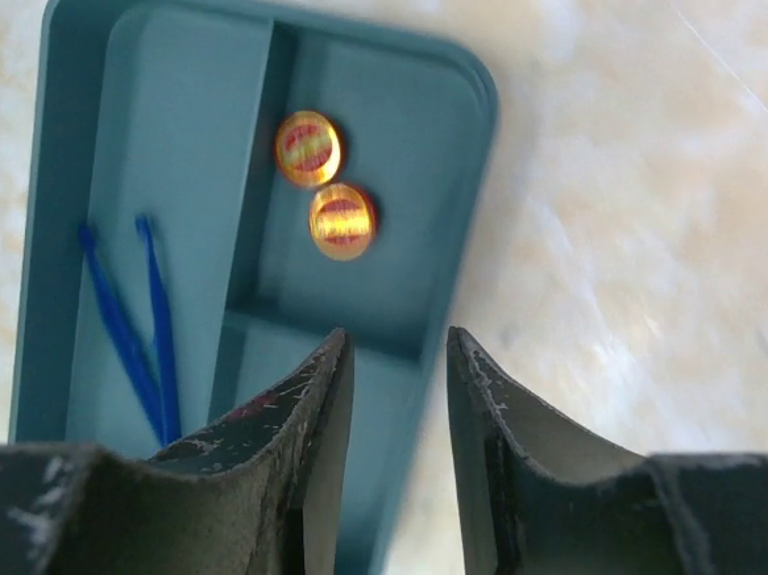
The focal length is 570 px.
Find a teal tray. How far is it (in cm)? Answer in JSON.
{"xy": [179, 65], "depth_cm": 21.3}
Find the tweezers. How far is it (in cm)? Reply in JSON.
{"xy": [157, 396], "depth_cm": 23.7}
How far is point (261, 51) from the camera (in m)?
0.208
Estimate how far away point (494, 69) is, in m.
0.200
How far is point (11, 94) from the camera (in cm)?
22.5
